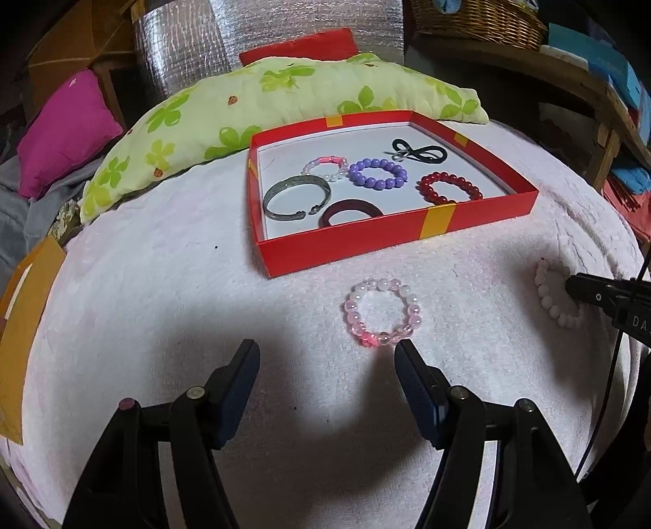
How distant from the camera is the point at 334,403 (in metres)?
0.117

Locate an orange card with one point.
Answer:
(24, 325)

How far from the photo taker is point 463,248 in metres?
0.170

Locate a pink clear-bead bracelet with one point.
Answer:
[381,312]

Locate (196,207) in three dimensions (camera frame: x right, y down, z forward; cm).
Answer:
(-14.8, -8.2, 25.2)

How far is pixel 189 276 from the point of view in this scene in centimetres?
18.4

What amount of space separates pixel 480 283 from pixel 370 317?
8.3 cm

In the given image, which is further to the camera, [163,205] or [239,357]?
[163,205]

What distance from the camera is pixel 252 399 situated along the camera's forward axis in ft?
0.398

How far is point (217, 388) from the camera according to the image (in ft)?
0.264

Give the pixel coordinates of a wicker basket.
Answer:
[480, 16]

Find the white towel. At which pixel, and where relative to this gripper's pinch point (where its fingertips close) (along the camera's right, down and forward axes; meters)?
(162, 285), offset (-0.138, -0.030, 0.050)

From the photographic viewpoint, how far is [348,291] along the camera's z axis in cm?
15.9

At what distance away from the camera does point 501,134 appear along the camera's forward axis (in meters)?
0.381

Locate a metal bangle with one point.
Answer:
[294, 200]

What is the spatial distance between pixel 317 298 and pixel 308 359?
4.1 centimetres

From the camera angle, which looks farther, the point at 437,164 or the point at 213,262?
the point at 437,164

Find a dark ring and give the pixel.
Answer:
(349,212)

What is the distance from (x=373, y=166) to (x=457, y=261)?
144 mm

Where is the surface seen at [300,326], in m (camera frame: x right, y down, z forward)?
(-0.015, 0.028, 0.147)

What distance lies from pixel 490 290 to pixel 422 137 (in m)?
0.279

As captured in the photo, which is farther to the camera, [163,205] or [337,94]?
[337,94]

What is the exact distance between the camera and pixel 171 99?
33.1 cm
